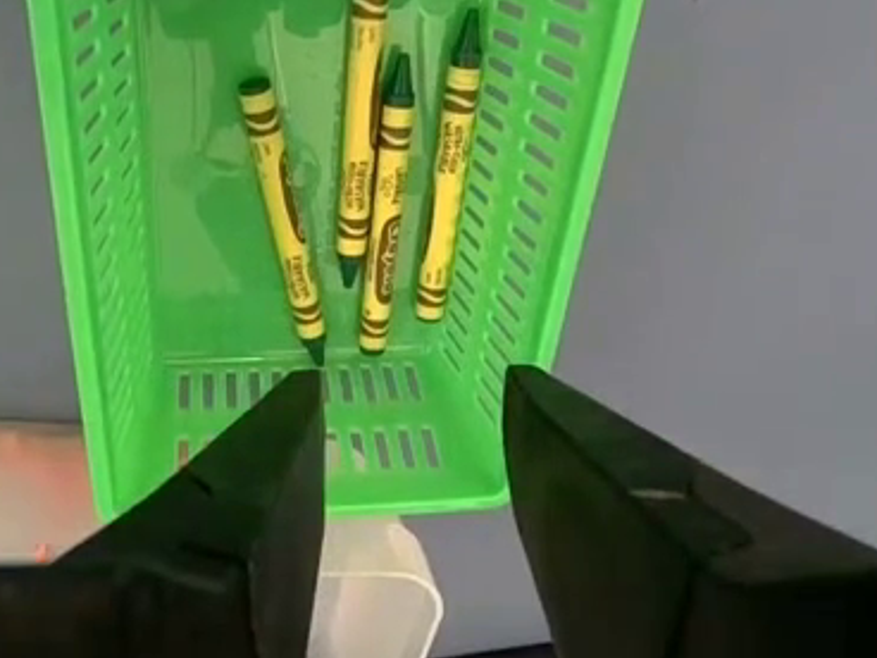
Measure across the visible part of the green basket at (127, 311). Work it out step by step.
Physical size: about 11.2 cm
Edge pixels: (51, 192), (589, 223)
Size in the image = sqrt((589 - 51)^2 + (223 - 192)^2) = 539 px
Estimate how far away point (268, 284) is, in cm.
23.0
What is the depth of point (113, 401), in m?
0.185
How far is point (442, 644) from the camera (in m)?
0.334
